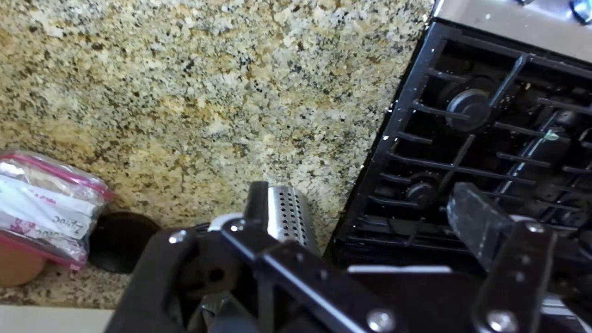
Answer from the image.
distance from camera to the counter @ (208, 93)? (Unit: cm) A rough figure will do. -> 54 centimeters
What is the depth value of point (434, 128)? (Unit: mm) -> 608 millimeters
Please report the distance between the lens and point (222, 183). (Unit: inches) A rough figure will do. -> 25 inches
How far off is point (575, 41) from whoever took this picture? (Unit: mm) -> 548 millimeters
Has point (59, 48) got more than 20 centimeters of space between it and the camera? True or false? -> true
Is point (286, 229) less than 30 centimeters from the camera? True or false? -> false
